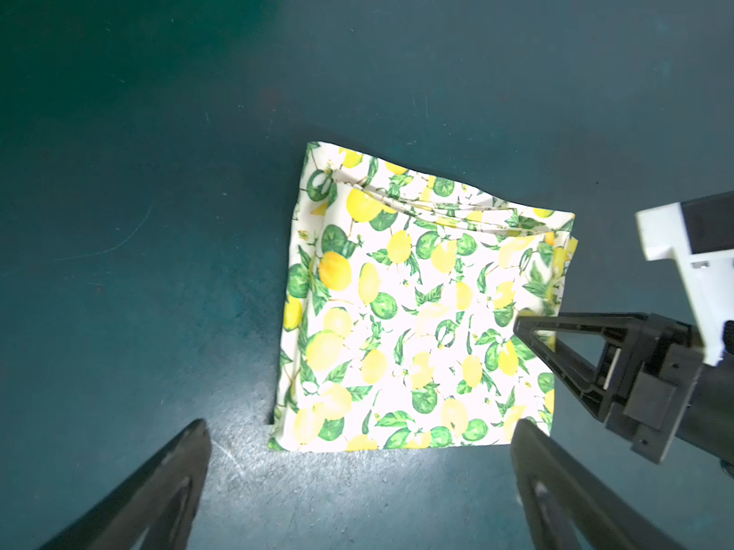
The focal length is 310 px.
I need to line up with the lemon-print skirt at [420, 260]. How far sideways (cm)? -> 4.6 centimeters right
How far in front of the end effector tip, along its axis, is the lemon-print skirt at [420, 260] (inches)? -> 5.2 inches
